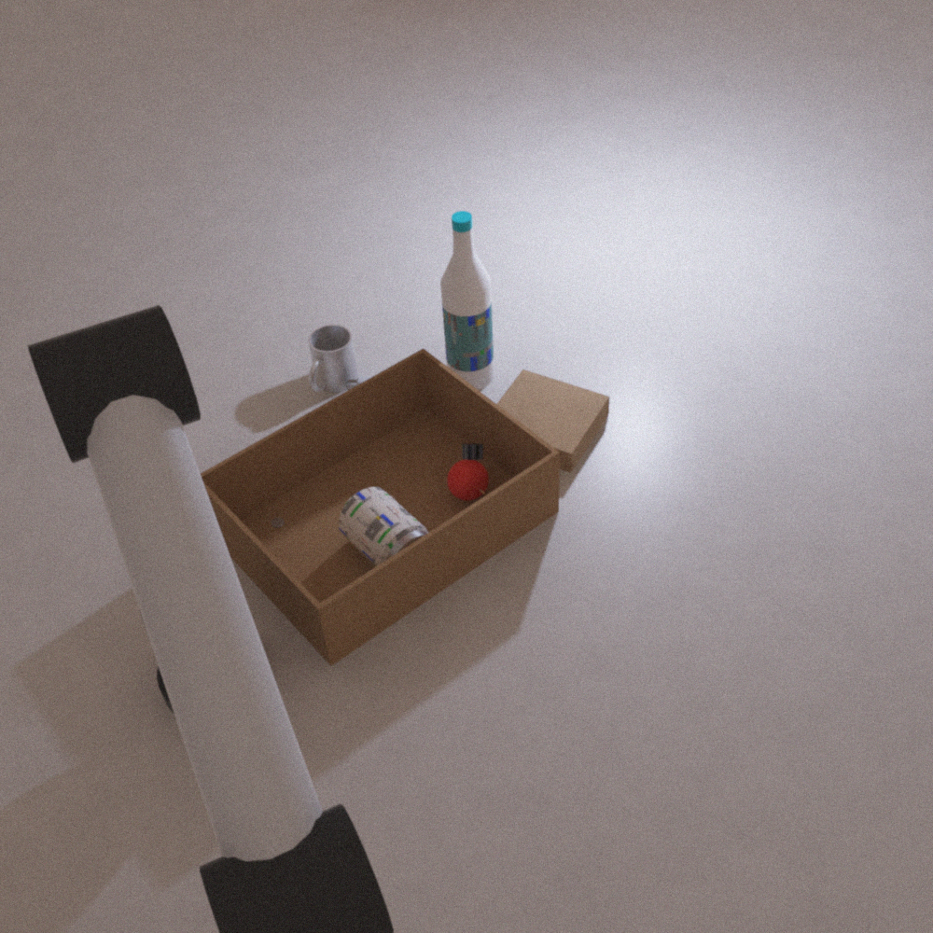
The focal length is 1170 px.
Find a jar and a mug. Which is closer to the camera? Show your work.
Jar: pixel (378, 524), depth: about 156.5 cm
Mug: pixel (331, 358), depth: about 182.7 cm
Depths: 156.5 < 182.7
Closer to the camera: jar
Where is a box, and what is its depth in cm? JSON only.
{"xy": [557, 413], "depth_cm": 176.1}
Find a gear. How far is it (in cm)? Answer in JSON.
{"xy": [472, 451], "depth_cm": 166.6}
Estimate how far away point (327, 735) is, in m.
1.438
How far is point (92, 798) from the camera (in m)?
1.393
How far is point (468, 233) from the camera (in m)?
1.686
